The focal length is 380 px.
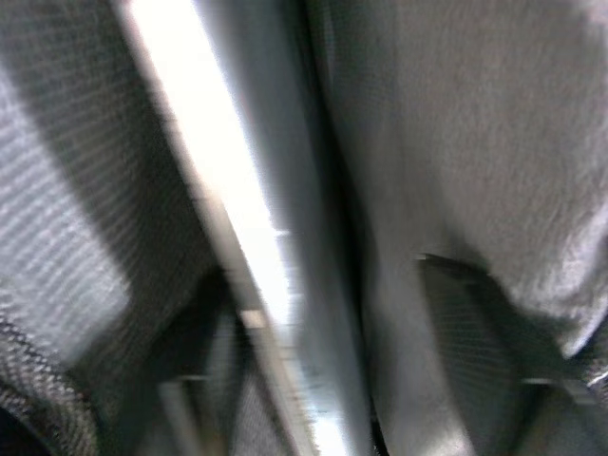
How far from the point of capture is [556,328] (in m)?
0.074

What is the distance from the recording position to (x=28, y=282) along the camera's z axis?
6.1cm

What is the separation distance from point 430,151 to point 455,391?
53mm

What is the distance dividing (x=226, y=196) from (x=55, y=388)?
0.046 m

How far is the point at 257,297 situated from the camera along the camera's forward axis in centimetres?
7.8

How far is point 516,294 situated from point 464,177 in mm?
27

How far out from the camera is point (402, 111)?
9.4cm

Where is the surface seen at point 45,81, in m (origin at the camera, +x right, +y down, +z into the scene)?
(-0.042, -0.024, 0.061)

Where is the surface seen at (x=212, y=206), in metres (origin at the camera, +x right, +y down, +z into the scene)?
(-0.018, -0.004, 0.072)

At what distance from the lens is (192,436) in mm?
61

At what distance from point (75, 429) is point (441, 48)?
100 mm

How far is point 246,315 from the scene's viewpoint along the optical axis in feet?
0.273

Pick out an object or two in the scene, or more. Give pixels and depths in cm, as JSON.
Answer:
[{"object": "silver laptop", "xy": [228, 218], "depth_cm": 7.2}]

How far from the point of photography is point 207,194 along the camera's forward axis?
0.071 meters

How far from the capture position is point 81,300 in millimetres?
69
